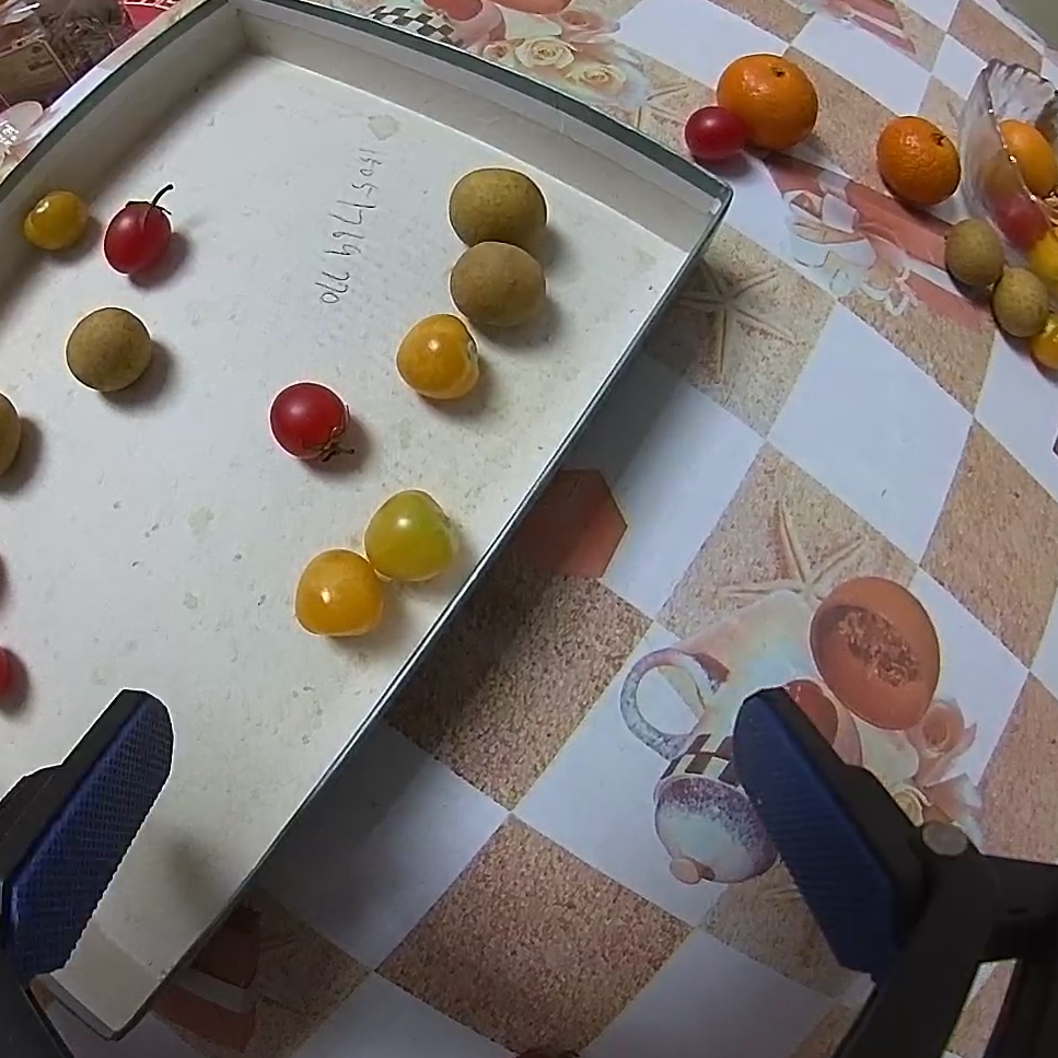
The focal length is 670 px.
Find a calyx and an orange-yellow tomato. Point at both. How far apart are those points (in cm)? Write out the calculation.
Calyx: pixel (330, 450), depth ≈ 17.3 cm
Orange-yellow tomato: pixel (438, 356), depth ≈ 16.9 cm
Gap across the image ≈ 3.7 cm
Depth gap = 17.3 − 16.9 = 0.4 cm
Total distance = √(gap across the image² + depth gap²) = √(3.7² + 0.4²) = 3.7 cm
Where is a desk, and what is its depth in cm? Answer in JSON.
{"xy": [851, 468], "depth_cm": 18.1}
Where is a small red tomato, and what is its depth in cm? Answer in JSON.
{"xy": [717, 132], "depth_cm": 19.4}
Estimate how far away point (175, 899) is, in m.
0.157
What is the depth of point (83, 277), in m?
0.202
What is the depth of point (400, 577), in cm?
16.3
